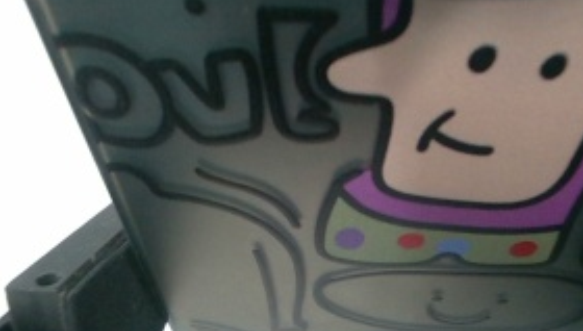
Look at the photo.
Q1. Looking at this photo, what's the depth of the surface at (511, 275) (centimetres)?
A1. 6.2

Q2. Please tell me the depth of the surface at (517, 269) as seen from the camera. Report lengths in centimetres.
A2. 6.1

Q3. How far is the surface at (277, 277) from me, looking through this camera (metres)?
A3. 0.069

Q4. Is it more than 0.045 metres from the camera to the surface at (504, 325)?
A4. yes

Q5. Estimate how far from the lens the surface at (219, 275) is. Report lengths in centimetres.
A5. 7.1

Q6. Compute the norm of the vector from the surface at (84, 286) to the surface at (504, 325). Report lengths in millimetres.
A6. 65

